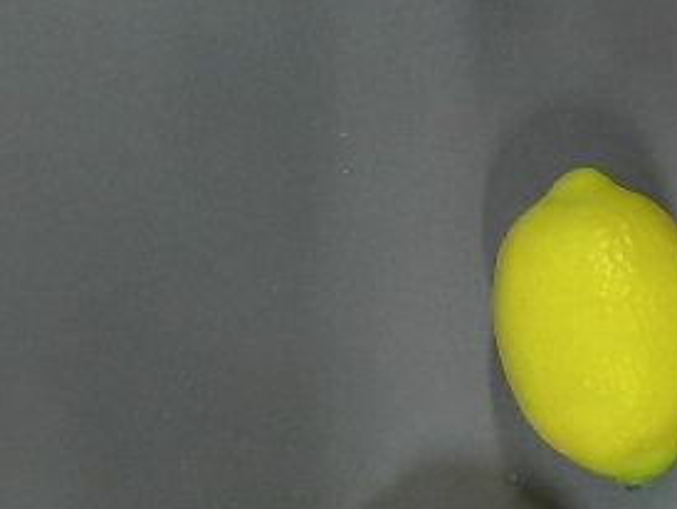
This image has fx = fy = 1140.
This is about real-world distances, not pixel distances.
spatial distance the spot at (500,127) to the spot at (260,40) ... 3.3 inches
range to the spot at (260,40) ... 14.9 inches
depth diff the spot at (124,129) - the spot at (638,240) ... 2.8 inches
depth to the spot at (500,127) ... 14.6 inches
viewer distance to the spot at (60,364) ... 15.1 inches
the spot at (421,21) distance from lens ... 14.7 inches
